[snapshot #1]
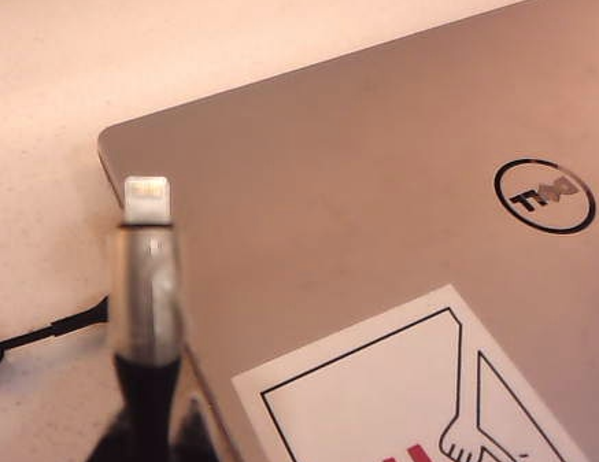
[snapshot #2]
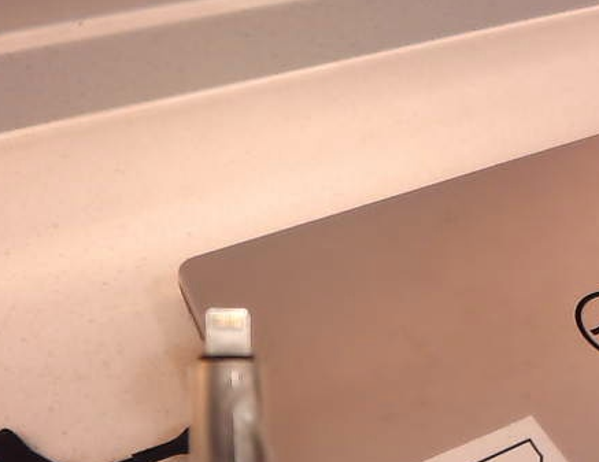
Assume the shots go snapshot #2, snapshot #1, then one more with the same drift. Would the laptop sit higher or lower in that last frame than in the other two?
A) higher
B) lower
A
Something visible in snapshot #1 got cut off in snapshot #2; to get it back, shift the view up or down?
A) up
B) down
B
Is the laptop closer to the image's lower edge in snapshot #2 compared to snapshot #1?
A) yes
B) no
A
